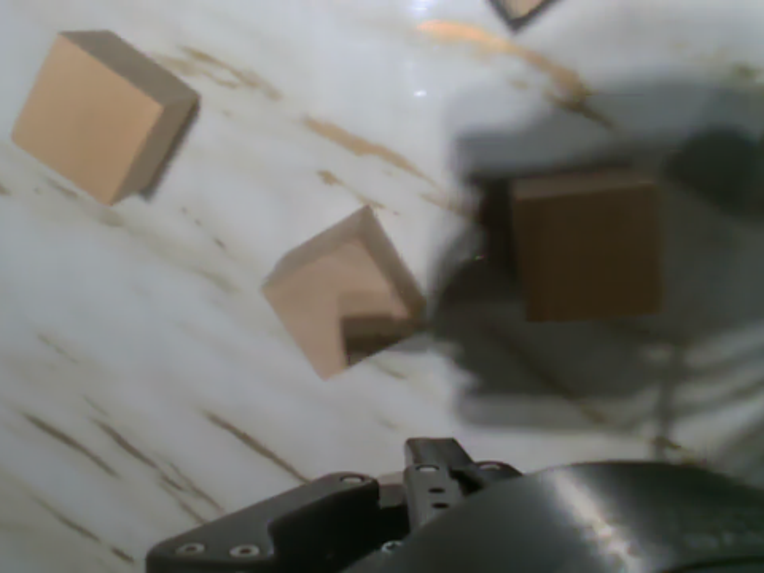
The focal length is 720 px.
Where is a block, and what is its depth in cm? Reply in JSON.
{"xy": [110, 105], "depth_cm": 34.1}
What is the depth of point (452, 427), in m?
0.43
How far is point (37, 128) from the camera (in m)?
0.35
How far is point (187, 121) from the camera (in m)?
0.40
